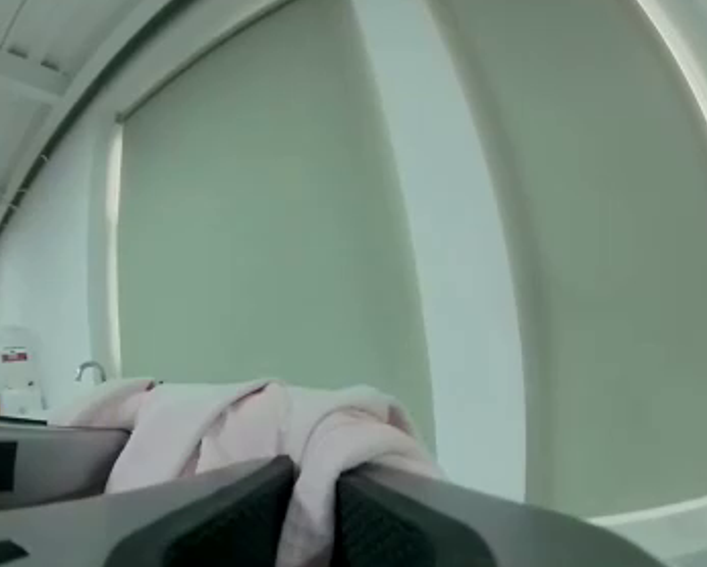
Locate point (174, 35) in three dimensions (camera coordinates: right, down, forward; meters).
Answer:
(-0.836, -1.262, 1.153)

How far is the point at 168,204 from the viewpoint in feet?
4.21

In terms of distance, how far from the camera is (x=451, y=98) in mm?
736

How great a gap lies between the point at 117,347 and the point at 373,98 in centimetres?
170.8

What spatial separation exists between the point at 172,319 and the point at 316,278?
2.444ft

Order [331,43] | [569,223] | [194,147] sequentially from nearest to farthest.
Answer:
[569,223]
[331,43]
[194,147]

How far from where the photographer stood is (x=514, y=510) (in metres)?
0.07

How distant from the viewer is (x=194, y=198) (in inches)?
48.01

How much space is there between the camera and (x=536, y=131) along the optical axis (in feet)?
2.58

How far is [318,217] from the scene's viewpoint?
39.61 inches

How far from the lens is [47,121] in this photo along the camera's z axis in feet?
4.56

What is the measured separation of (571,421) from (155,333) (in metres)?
1.62

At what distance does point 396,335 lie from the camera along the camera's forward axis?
35.13 inches

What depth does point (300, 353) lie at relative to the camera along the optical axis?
99.0cm

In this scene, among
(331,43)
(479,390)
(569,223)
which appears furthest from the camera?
(331,43)

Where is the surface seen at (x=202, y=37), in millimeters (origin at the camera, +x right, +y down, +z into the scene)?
(-706, -1259, 1217)

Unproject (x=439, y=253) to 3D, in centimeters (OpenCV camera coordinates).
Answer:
(20.0, -6.9, 71.9)

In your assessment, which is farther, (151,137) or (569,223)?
(151,137)

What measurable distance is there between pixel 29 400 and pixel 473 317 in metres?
2.73

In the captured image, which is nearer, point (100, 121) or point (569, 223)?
point (569, 223)

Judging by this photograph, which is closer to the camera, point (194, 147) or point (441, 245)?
point (441, 245)

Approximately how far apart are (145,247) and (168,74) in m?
1.00

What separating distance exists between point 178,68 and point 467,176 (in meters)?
1.65
